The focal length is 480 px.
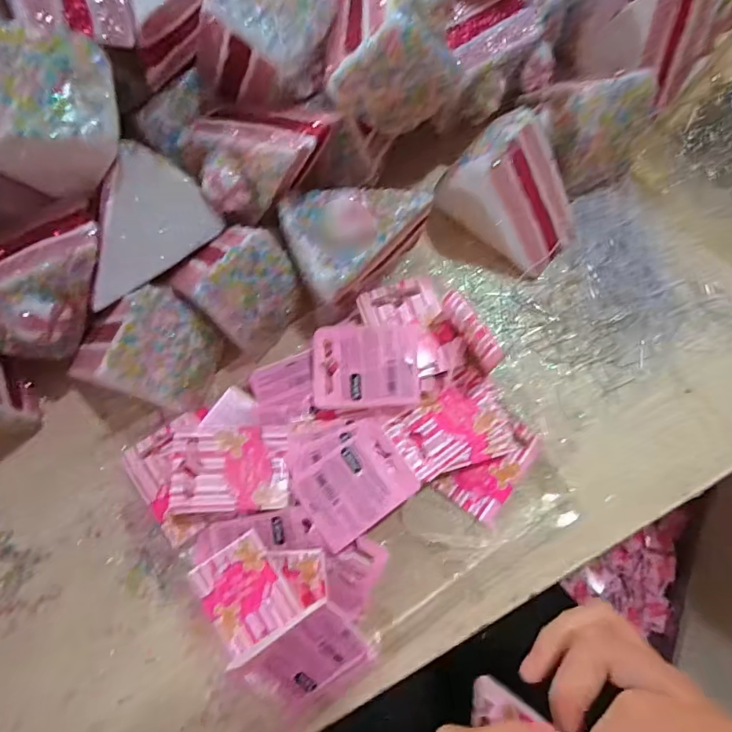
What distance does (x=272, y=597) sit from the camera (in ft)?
0.775

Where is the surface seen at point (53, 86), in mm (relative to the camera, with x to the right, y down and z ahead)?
(-135, -121, 206)

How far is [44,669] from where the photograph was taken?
0.251 m

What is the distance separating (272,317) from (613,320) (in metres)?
0.212

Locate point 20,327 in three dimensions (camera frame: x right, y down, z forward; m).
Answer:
(-0.173, -0.019, 0.238)

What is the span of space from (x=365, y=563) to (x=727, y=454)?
220 mm

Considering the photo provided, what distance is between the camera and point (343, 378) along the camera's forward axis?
25.8 cm

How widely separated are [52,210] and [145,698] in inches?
10.34

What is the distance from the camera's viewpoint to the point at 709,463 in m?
0.277

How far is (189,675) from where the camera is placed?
0.811ft

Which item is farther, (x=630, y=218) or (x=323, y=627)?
(x=630, y=218)

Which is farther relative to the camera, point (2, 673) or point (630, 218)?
point (630, 218)

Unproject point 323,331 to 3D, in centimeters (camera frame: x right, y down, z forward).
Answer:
(-2.4, -1.9, 26.7)

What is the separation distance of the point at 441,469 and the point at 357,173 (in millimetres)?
178

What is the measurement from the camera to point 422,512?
0.886ft

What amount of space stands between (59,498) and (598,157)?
1.254 feet

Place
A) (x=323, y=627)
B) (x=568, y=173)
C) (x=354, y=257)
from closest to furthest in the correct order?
(x=323, y=627) → (x=354, y=257) → (x=568, y=173)

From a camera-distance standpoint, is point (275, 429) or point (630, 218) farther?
point (630, 218)

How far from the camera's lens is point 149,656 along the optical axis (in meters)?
0.250

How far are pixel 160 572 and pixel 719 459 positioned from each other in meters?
0.325

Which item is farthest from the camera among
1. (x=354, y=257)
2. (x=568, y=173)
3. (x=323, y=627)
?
(x=568, y=173)

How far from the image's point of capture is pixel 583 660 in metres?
0.208

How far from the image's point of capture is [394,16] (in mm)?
218
